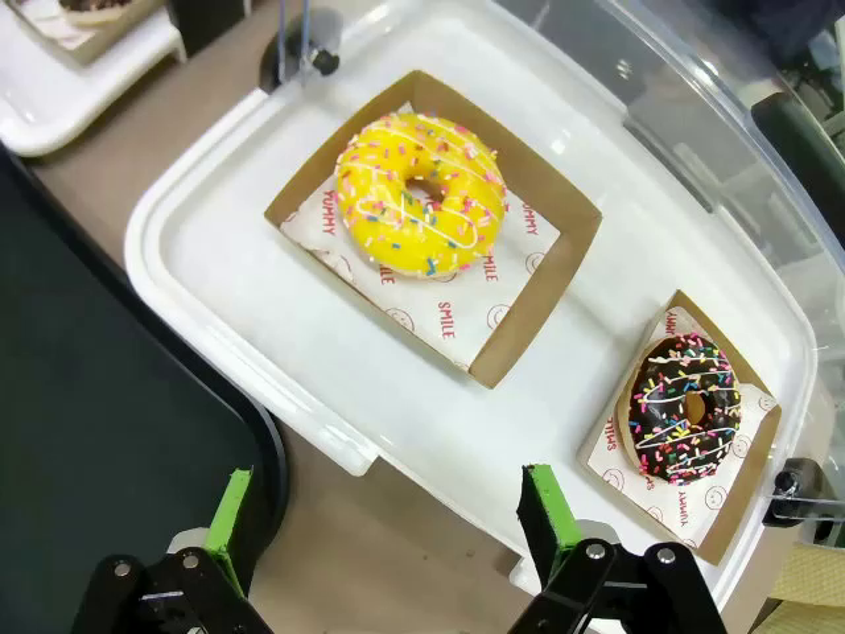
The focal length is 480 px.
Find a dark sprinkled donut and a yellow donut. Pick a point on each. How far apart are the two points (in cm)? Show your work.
Dark sprinkled donut: at (679, 425), depth: about 24.5 cm
Yellow donut: at (420, 238), depth: about 23.2 cm
Offset across the image: about 18.0 cm
Depth offset = 24.5 - 23.2 = 1.3 cm
Straight-line distance = sqrt(offset across the image^2 + depth offset^2) = sqrt(18.0^2 + 1.3^2) = 18.0 cm
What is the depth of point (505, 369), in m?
0.241
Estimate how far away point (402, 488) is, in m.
0.249
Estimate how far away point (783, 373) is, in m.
0.319
